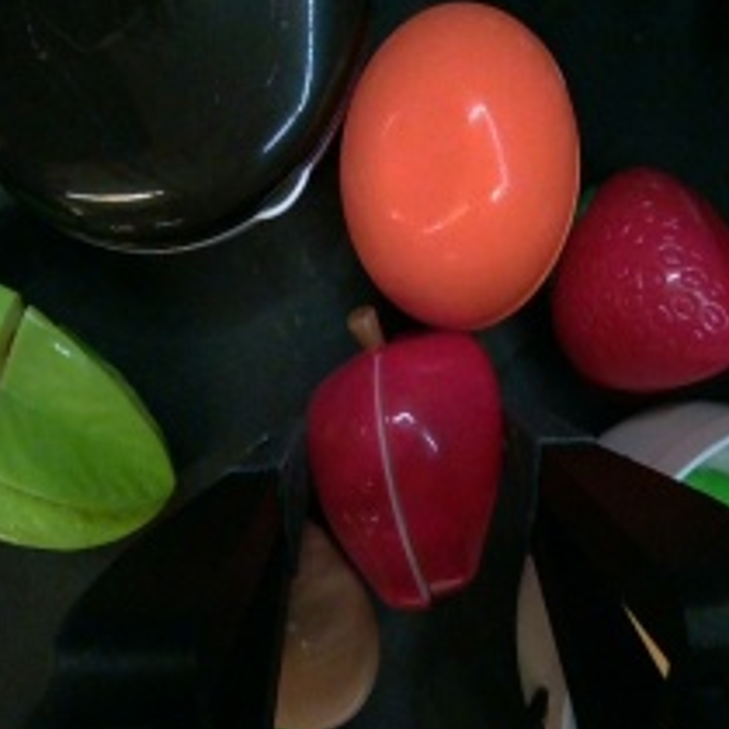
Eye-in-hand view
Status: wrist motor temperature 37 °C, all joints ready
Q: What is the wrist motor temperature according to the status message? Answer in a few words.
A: 37 °C
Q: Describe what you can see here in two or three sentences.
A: Several glossy toy foods lie on a dark surface, including a red apple, a strawberry, a smooth orange oval item and a green leafy-looking piece. A shiny black rounded object is at the upper left, and two dark gripper fingers reach in from the bottom on either side of the apple.
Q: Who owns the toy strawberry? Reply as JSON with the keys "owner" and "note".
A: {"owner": null, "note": "The photo can't show who owns it, so I can't tell."}
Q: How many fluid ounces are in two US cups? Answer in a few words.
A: 16 fluid ounces
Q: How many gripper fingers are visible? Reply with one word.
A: Two
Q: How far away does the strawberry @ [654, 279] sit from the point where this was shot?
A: About 132 mm
